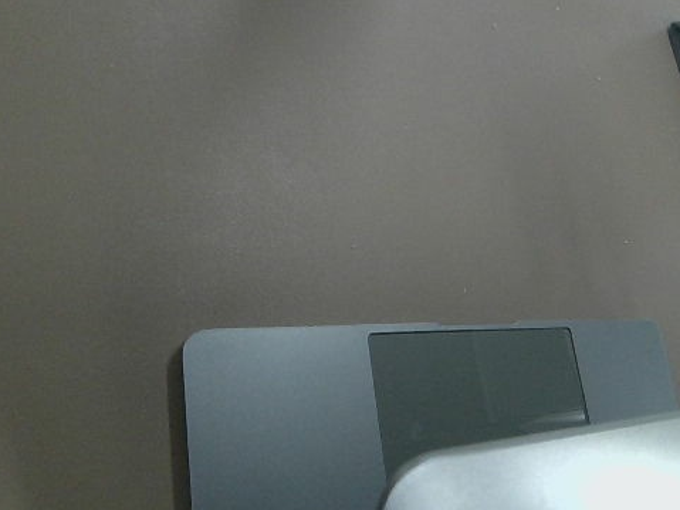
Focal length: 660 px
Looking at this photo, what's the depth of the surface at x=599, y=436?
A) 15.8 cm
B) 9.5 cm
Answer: A)
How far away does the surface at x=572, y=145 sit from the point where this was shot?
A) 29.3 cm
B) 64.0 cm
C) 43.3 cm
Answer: C)
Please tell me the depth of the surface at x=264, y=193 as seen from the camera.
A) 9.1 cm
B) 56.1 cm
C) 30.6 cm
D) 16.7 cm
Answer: C)
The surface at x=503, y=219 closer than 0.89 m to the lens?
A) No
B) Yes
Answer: B)
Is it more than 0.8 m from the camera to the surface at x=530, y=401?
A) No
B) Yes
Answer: A)
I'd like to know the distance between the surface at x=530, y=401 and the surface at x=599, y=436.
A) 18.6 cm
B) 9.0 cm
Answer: A)
